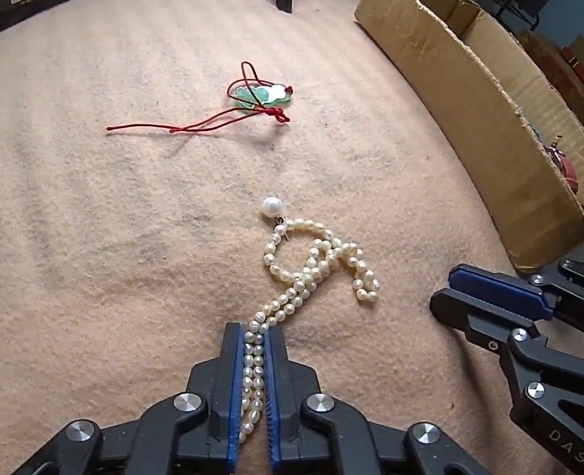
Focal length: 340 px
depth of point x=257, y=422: 10.8 centimetres
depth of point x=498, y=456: 13.4 centimetres
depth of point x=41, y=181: 11.6 centimetres
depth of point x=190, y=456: 6.0 centimetres
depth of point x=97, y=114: 13.9 centimetres
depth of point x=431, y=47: 20.0 centimetres
